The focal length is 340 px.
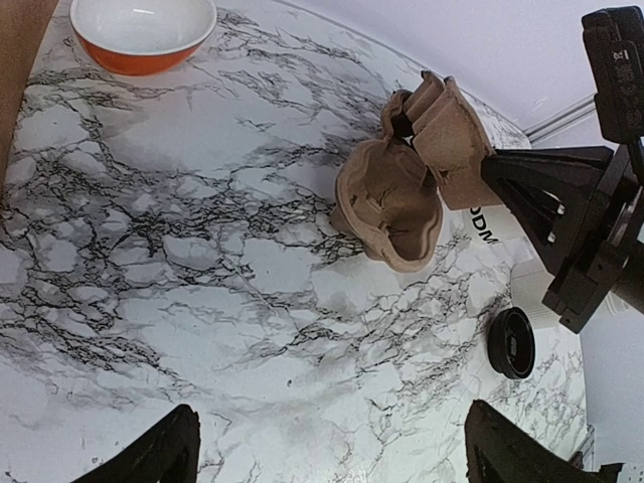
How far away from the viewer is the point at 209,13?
220mm

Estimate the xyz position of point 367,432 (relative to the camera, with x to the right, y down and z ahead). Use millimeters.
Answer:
(33, 151, 249)

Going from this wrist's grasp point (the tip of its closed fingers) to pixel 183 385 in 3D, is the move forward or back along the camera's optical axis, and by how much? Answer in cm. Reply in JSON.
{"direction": "forward", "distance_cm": 9.8}

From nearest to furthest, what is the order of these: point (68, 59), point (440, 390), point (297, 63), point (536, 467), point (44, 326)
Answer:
point (536, 467)
point (44, 326)
point (68, 59)
point (440, 390)
point (297, 63)

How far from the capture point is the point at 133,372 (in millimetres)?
176

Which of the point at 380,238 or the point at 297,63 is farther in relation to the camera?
the point at 297,63

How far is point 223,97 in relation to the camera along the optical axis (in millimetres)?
269

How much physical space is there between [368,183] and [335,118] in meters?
0.087

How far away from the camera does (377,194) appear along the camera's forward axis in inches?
12.48

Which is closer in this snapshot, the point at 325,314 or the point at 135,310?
the point at 135,310

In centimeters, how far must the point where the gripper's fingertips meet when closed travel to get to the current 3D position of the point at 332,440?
16.8

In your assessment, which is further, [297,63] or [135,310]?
[297,63]

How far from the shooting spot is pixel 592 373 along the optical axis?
547mm

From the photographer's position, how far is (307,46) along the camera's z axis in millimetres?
349

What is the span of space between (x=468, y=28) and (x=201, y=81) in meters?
0.436

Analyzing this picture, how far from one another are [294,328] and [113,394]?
136mm

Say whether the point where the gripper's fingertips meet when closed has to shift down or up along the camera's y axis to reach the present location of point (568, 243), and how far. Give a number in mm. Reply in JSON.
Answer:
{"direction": "up", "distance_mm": 56}

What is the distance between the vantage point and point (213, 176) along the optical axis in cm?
24.4

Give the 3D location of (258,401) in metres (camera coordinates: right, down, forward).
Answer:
(-0.048, 0.105, 0.213)

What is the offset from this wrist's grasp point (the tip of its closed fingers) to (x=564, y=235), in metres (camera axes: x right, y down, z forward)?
(0.115, -0.059, 0.047)

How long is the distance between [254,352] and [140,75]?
224 mm

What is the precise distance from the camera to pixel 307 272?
26.4cm

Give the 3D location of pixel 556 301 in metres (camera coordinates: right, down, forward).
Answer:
(0.116, 0.027, 0.144)

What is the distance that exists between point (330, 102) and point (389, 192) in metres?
0.118

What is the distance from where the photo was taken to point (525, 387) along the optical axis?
0.395 metres

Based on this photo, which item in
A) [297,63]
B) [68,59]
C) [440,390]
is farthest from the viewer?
[297,63]

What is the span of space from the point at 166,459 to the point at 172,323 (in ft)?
0.462
